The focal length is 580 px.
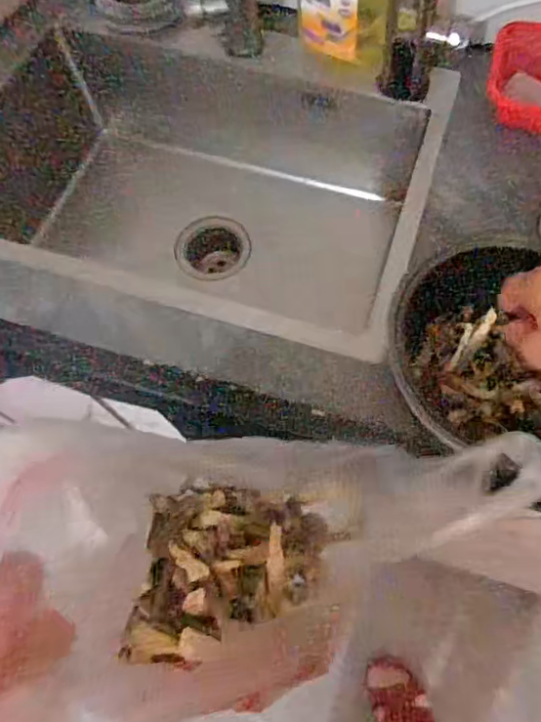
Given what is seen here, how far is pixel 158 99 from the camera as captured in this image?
90.4cm

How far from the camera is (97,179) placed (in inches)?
36.68

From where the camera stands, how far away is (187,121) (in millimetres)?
927

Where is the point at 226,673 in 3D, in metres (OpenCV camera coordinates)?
(-0.028, 0.213, 0.422)

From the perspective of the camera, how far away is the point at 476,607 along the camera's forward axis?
1223 mm

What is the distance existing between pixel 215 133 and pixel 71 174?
9.15 inches

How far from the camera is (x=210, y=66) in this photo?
34.63 inches

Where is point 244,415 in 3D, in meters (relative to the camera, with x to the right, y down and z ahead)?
(-0.023, 0.051, 0.574)

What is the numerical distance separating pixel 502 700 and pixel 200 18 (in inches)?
51.73

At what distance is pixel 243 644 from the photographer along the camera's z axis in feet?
1.417

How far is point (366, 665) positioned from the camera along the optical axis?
4.096 ft

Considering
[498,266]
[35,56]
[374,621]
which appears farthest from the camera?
[374,621]

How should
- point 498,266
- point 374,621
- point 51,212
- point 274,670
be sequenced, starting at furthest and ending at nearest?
point 374,621 → point 51,212 → point 498,266 → point 274,670

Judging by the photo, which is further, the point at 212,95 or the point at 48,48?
the point at 212,95

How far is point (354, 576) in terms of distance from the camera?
1.298 meters

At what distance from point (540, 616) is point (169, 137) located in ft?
3.745

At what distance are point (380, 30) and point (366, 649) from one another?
117.5 cm

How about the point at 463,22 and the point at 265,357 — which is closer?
the point at 265,357

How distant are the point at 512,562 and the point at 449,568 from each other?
13.5 centimetres

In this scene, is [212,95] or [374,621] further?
[374,621]

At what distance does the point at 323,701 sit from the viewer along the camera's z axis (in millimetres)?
1210

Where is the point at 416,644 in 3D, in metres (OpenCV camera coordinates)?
(0.315, 0.596, 1.254)

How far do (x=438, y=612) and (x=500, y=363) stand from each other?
929 mm
